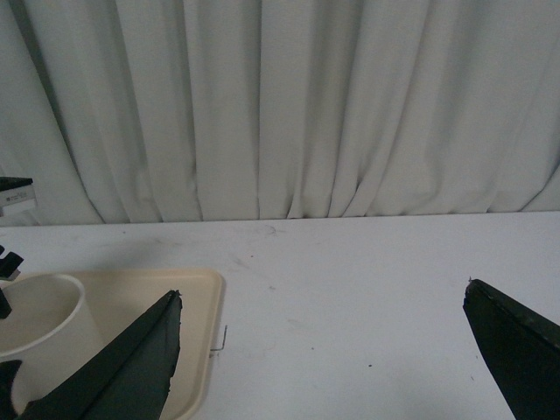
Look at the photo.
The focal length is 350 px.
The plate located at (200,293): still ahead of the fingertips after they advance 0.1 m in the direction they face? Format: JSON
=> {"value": true}
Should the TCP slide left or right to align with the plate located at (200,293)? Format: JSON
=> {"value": "left"}
